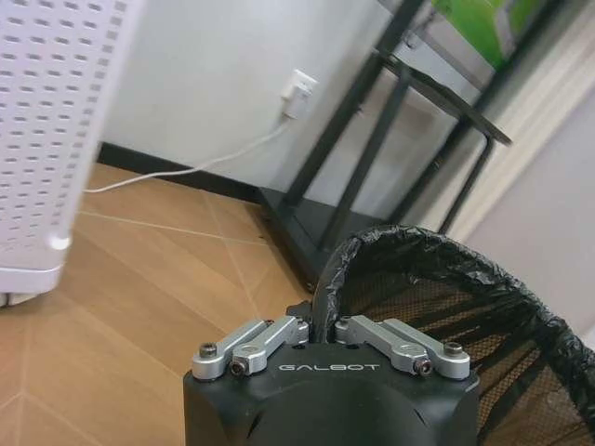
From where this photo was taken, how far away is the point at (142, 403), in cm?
about 51.0 cm

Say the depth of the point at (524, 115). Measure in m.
about 1.336 m

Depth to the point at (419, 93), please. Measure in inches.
about 46.4 in

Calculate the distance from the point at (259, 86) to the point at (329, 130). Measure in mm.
about 226 mm

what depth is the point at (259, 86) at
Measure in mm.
about 1000 mm

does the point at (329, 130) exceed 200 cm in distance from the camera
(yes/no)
no

